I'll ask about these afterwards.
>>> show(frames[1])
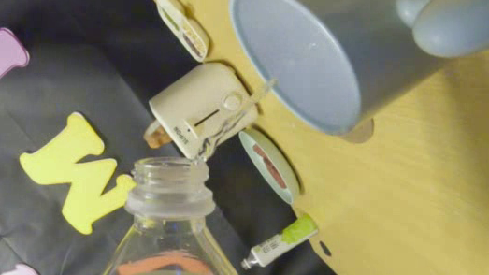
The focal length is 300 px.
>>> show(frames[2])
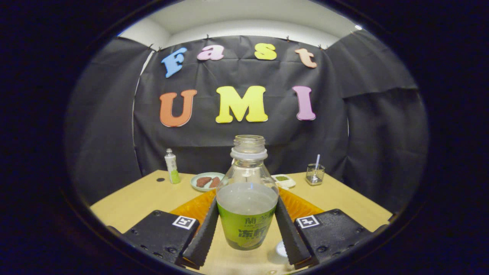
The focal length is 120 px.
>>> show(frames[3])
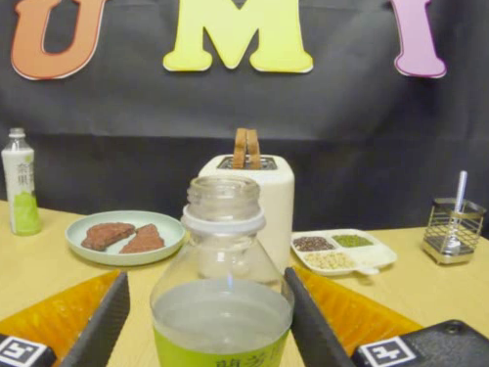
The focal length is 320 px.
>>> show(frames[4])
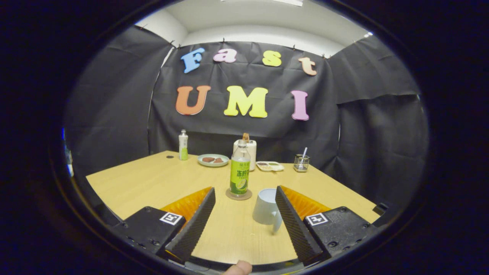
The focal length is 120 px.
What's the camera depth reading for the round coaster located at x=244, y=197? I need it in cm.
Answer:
36.4 cm
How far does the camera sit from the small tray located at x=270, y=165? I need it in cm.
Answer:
72.5 cm
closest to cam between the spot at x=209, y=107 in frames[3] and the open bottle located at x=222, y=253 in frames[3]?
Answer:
the open bottle located at x=222, y=253 in frames[3]
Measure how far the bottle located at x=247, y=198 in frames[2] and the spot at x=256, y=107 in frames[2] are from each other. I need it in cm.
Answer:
75.0 cm
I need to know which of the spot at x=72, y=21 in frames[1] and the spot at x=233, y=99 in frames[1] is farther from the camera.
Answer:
the spot at x=72, y=21 in frames[1]
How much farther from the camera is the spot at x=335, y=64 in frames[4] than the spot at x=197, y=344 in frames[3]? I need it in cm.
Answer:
67.3 cm
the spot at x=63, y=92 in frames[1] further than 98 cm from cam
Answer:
no
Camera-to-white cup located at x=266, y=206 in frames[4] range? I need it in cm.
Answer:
22.7 cm
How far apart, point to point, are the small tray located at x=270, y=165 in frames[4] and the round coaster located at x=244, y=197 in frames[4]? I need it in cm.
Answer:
39.1 cm
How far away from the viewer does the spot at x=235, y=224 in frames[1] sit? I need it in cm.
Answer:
88.0 cm
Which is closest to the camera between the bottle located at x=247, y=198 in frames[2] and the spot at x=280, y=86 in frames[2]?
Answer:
the bottle located at x=247, y=198 in frames[2]
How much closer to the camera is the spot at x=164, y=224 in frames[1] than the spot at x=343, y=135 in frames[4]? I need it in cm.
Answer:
73.0 cm
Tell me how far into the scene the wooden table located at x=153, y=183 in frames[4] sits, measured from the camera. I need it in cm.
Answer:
32.6 cm
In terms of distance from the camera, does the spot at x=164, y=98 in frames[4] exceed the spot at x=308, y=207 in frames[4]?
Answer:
yes
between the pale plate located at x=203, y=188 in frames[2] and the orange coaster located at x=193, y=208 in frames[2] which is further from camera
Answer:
the pale plate
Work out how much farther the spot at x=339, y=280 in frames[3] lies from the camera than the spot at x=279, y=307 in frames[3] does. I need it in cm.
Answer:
29.3 cm
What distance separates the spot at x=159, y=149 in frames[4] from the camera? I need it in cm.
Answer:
91.5 cm
